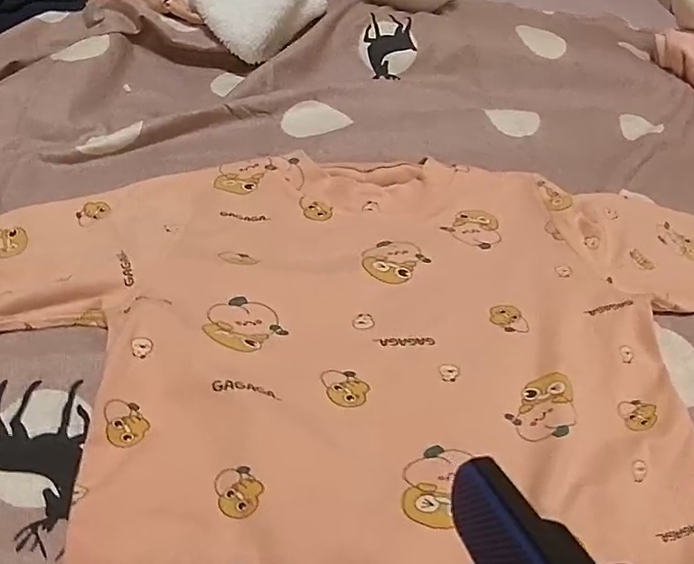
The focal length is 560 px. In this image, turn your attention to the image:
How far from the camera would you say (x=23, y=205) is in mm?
369

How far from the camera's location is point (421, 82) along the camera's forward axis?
570 millimetres

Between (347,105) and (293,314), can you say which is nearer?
(293,314)

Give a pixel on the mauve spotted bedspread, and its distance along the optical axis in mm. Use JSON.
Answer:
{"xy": [452, 112], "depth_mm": 530}

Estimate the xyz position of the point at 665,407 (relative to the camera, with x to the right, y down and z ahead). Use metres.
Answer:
(0.200, 0.071, 0.295)

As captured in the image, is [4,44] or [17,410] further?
[4,44]

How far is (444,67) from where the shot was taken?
587mm

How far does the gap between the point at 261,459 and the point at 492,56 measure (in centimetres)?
53.2

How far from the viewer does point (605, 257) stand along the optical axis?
1.309 feet

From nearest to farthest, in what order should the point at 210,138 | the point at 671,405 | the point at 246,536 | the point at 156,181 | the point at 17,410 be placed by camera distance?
the point at 246,536 → the point at 17,410 → the point at 671,405 → the point at 156,181 → the point at 210,138

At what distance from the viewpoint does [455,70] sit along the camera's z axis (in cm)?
58.6

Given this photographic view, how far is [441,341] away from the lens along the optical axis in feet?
1.045

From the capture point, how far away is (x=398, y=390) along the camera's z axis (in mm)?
288

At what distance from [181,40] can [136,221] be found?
29.4 centimetres

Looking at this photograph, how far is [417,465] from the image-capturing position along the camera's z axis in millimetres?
255

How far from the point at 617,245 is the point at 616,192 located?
0.303 ft

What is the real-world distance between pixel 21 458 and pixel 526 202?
40.2 centimetres

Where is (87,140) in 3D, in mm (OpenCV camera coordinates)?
(-222, -127, 436)
